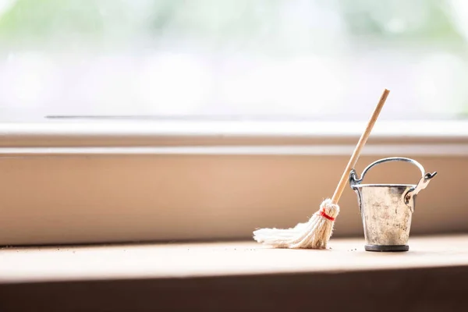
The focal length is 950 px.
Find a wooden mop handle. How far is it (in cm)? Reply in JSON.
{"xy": [359, 148], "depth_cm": 40.9}
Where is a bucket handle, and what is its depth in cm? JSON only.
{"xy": [409, 191], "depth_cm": 39.5}
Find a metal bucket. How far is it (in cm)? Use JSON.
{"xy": [388, 208], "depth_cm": 39.5}
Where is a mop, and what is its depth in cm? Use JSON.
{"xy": [327, 207], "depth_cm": 40.6}
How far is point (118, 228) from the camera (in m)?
0.462
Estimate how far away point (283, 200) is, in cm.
48.1
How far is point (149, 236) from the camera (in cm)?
46.4
